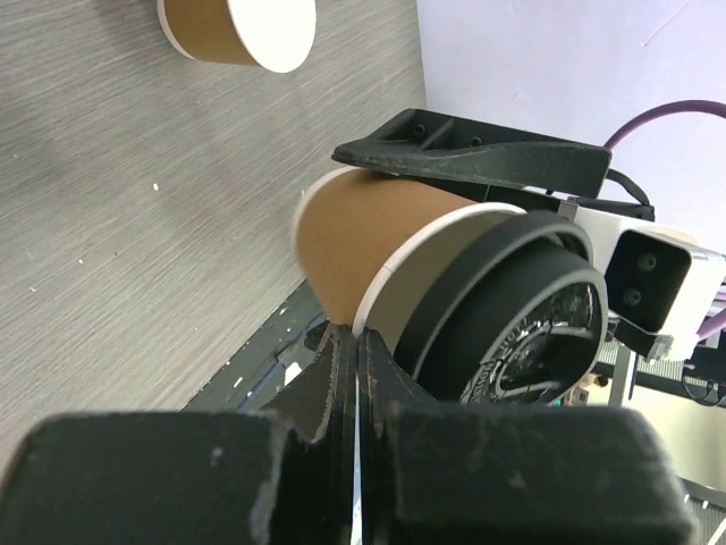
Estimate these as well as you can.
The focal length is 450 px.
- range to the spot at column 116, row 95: 31.7 centimeters
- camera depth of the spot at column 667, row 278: 20.3 centimeters
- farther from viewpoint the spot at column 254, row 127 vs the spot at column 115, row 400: The spot at column 254, row 127
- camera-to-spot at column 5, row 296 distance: 28.0 centimeters
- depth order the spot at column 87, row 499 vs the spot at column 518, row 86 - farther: The spot at column 518, row 86
